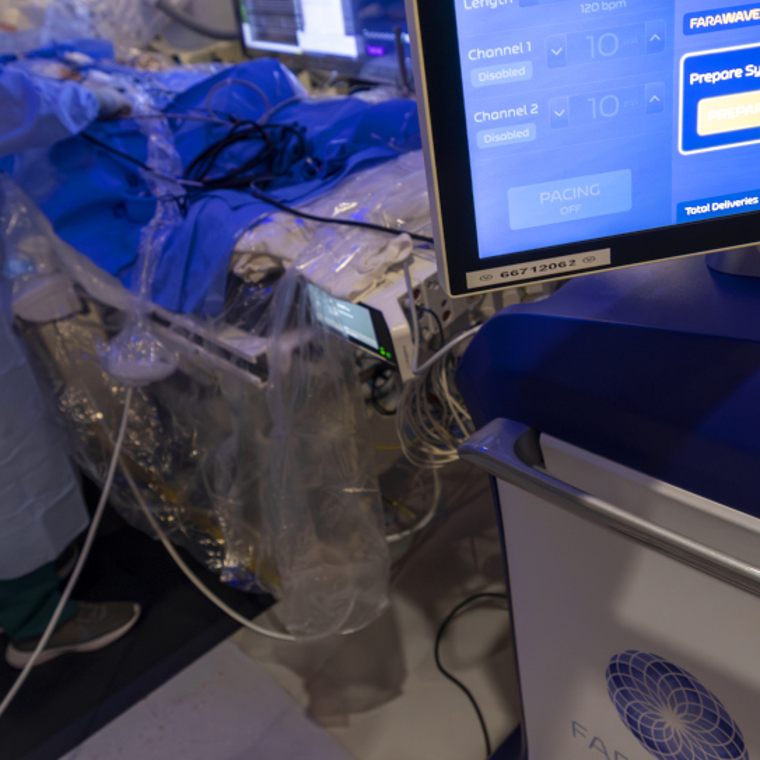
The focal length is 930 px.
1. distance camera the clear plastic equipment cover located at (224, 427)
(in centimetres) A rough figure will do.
Somewhere near 137 cm.
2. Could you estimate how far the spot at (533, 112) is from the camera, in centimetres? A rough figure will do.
Approximately 72 cm.
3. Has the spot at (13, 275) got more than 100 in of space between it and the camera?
no
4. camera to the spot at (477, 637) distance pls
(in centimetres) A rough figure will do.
The depth is 157 cm.
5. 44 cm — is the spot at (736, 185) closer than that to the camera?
no
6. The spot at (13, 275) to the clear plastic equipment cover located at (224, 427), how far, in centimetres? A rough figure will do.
That's roughly 44 cm.
